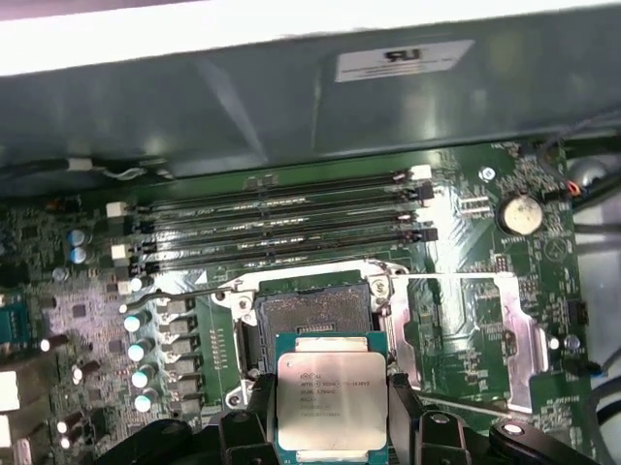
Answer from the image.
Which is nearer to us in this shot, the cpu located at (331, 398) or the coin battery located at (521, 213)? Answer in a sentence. I'd say the cpu.
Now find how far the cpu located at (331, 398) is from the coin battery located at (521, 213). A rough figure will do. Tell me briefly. 0.13 metres
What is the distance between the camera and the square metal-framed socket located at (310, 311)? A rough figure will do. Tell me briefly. About 0.20 metres from the camera.
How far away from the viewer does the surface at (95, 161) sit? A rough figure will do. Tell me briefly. 0.16 metres.
